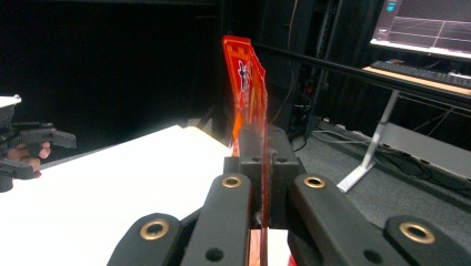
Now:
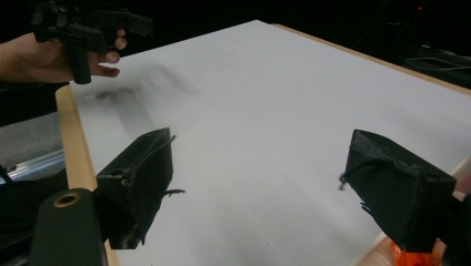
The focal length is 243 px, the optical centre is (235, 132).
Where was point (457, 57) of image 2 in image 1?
[347, 131]
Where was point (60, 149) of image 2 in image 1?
out of view
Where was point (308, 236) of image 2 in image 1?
out of view
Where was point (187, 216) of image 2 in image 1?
out of view
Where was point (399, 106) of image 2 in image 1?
hidden
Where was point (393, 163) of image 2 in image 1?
on the gripper
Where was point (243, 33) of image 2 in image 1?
[161, 140]
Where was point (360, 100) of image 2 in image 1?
hidden
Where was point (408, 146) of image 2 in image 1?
out of view
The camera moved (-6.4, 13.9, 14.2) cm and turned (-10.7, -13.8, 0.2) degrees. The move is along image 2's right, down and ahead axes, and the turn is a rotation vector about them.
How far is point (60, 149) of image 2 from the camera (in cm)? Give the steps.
Same point in image 1: out of view, so can't triangulate
Estimated depth ≈ 129.3 cm
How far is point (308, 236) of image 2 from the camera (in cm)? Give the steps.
Same point in image 1: out of view, so can't triangulate
Estimated depth ≈ 21.7 cm
